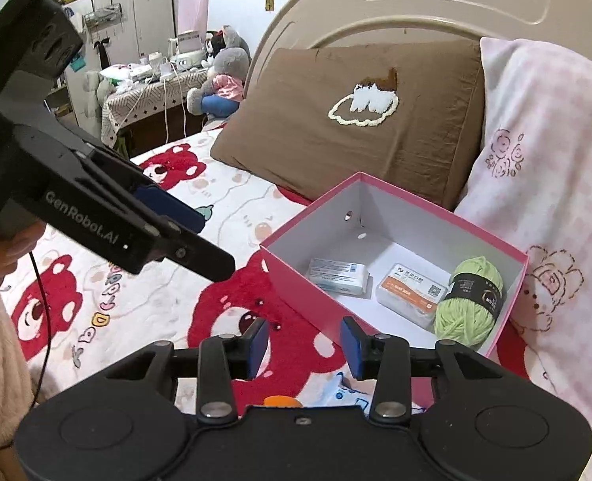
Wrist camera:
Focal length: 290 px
Q1. In this picture, how far from the camera is the cluttered table at x=153, y=87? Reply in plain English.
A1. Seen from the camera, the cluttered table at x=153, y=87 lies at a depth of 109.2 centimeters.

Q2. Check which of the spot at x=88, y=337 and the spot at x=510, y=80 is farther from the camera. Reply in plain English.
A2. Between the spot at x=88, y=337 and the spot at x=510, y=80, the one lying at greater depth is the spot at x=88, y=337.

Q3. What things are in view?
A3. Bed, pillows, pink box, green yarn, small packs, stuffed toy, cluttered table, black gripper

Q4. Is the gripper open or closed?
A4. Open

Q5. How far back is the open pink box at x=303, y=300 relative to the point at x=279, y=400, as seen by the camera? Reply in plain English.
A5. The camera's distance to the open pink box at x=303, y=300 is greater than its distance to the point at x=279, y=400 by 6.2 centimeters.

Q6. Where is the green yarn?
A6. The green yarn is inside the open pink box, next to a small white and orange pack.

Q7. Estimate how far from the lens the green yarn ball at x=467, y=304 is. Reply in plain English.
A7. The depth of the green yarn ball at x=467, y=304 is 29.7 centimeters.

